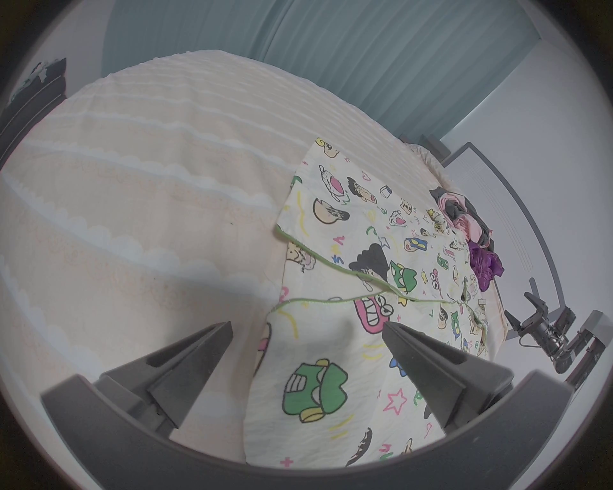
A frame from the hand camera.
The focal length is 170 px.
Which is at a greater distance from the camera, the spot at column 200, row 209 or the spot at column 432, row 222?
The spot at column 432, row 222 sits farther back.
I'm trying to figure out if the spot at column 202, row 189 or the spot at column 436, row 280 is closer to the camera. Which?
Should be the spot at column 202, row 189.
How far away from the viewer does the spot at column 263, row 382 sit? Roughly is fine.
Somewhere near 3 inches.
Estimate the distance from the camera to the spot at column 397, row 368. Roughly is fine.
Roughly 5 inches from the viewpoint.
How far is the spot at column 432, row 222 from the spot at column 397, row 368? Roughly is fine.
It comes to 15 inches.
